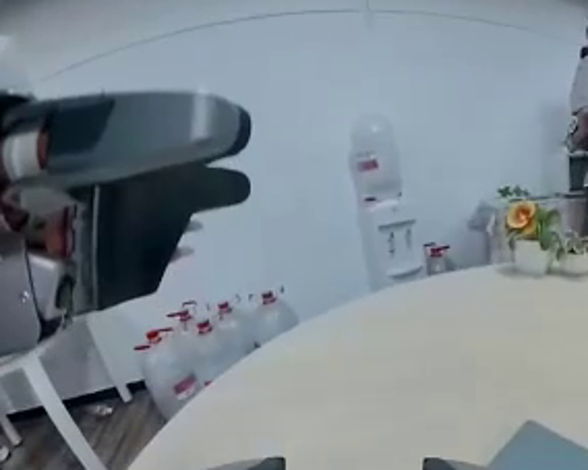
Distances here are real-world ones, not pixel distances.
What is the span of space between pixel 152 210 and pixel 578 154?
2.132 meters

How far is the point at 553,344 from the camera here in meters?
0.256

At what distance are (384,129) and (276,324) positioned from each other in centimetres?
122.4

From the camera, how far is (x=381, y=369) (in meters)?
0.315

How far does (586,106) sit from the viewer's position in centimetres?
96.7

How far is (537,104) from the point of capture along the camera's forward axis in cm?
201.6

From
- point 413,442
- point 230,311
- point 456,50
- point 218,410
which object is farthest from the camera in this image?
point 456,50

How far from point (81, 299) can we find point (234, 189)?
115 mm

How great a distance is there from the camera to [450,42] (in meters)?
1.946

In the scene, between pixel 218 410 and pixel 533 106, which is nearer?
pixel 218 410

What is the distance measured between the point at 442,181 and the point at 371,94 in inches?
29.01

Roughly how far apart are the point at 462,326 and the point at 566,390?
17.7 centimetres

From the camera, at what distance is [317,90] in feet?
6.268

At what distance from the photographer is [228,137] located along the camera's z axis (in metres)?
0.130

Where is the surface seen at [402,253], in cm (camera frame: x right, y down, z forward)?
(62.8, 9.4, 174.8)

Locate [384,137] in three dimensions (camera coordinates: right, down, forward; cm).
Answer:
(48.2, -55.6, 170.7)

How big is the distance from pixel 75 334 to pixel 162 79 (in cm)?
166.8

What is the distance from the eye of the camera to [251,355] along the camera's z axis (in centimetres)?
44.5

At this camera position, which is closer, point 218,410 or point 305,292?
point 218,410

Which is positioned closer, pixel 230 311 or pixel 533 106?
pixel 230 311

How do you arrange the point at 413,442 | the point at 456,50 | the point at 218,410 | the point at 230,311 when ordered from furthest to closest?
the point at 456,50
the point at 230,311
the point at 218,410
the point at 413,442

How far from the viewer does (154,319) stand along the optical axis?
1924mm

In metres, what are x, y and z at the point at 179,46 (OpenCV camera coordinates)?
(-0.707, -1.139, 1.821)
